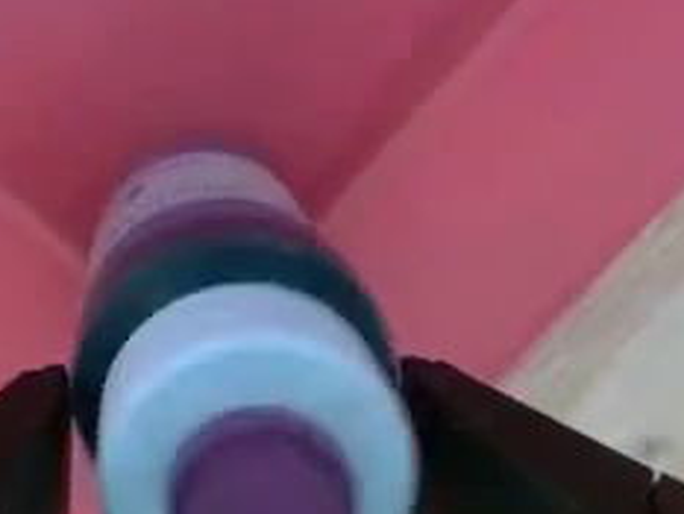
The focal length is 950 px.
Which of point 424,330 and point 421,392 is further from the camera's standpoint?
point 424,330

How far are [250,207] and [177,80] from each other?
0.06 m

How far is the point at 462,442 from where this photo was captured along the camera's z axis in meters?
0.09

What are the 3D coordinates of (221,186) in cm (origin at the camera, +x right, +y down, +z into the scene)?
(-1.6, -0.9, 12.7)

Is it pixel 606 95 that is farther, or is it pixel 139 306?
pixel 606 95

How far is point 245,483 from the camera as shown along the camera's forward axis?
0.254ft

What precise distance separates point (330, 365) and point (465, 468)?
1.6cm

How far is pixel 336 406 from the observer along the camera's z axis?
0.09m

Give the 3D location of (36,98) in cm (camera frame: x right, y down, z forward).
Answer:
(-5.5, -2.9, 16.4)

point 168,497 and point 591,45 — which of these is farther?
point 591,45

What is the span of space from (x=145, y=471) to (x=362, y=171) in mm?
103

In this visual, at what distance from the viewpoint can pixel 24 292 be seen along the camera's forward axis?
171mm

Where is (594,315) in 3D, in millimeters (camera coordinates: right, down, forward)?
(46, 11, 195)

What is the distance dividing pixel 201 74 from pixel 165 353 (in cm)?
9.3

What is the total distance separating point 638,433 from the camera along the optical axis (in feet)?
0.67

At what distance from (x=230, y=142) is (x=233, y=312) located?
3.46 inches

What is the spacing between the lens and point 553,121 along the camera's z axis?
0.592 ft

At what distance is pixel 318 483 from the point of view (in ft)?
0.26

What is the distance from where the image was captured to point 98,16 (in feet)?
0.53

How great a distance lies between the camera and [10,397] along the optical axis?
9.1 centimetres
